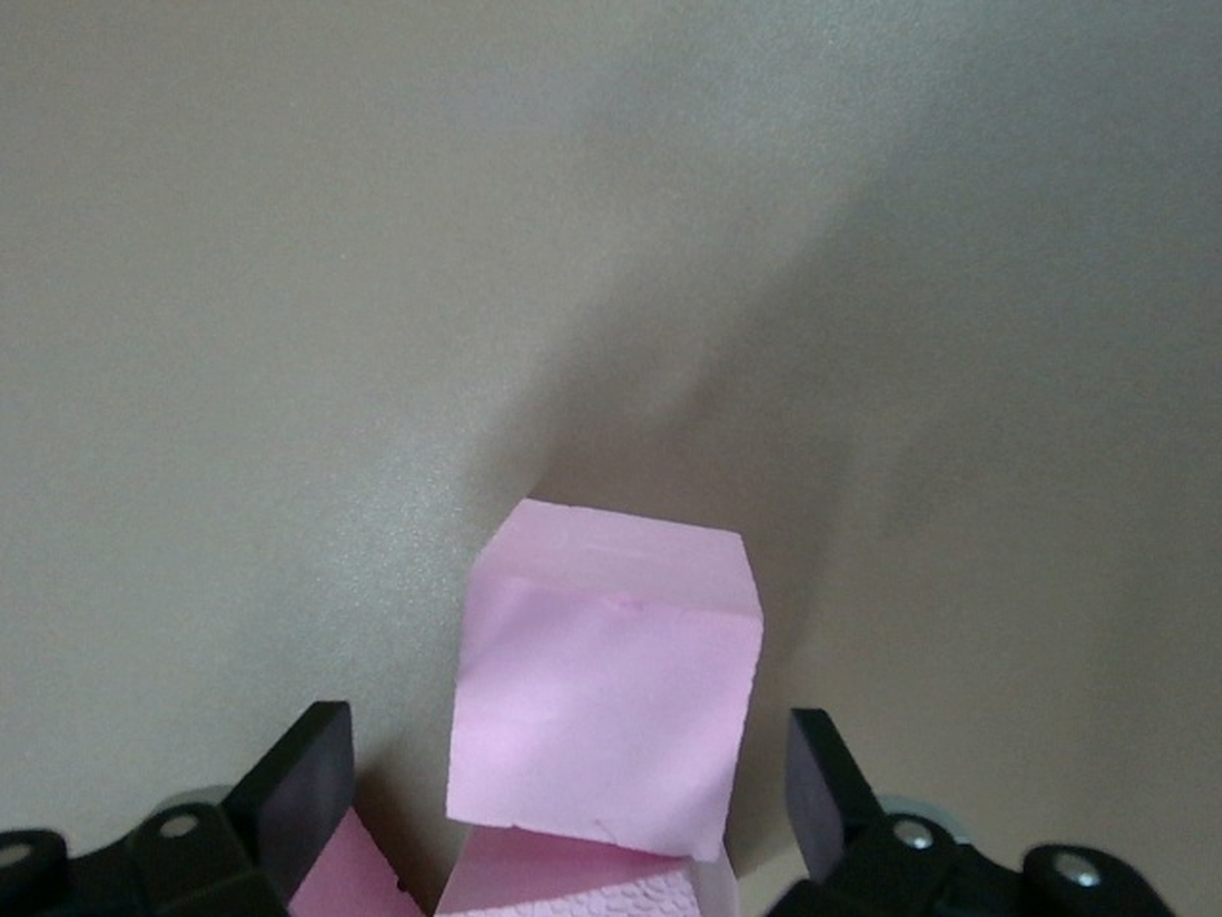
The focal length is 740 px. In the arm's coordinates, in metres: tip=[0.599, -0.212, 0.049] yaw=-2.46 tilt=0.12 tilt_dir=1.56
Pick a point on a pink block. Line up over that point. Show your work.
Pink block: pixel (602, 698)
Where the gripper would land: (570, 746)
Error right in the image ≈ 0.009 m
Error up in the image ≈ 0.014 m
Image right, in the arm's axes = (cos(yaw), sin(yaw)) = (cos(-2.46), sin(-2.46)) = (-0.777, -0.630)
Image up, in the arm's axes = (-sin(yaw), cos(yaw)) = (0.630, -0.777)
Move = error right · image right + error up · image up = 0.009 · (-0.777, -0.630) + 0.014 · (0.630, -0.777) = (0.002, -0.017) m
Goal = tip + move = (0.599, -0.212) + (0.002, -0.017) = (0.601, -0.229) m
Distance to move = √(0.002² + (-0.017)²) = 0.017 m
Lined up already (within 0.02 m)? 0.017 < 0.02, so yes
